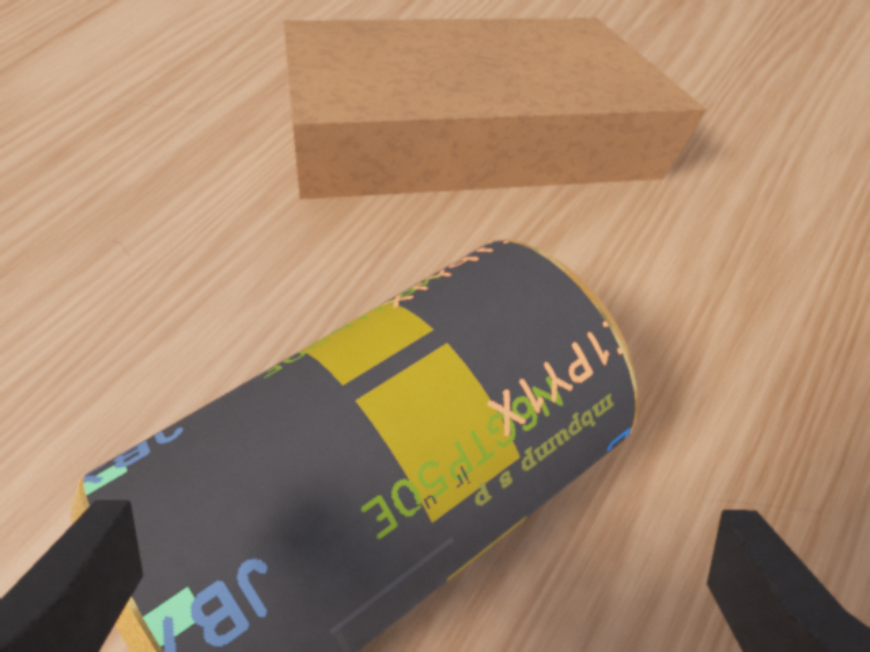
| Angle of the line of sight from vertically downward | 29° |
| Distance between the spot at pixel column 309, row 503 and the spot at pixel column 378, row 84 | 6 inches |
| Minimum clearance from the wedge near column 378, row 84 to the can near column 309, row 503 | 2 inches |
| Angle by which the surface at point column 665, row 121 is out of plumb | 0° |
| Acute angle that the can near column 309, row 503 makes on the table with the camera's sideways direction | 37° |
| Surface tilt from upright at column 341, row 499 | 73° |
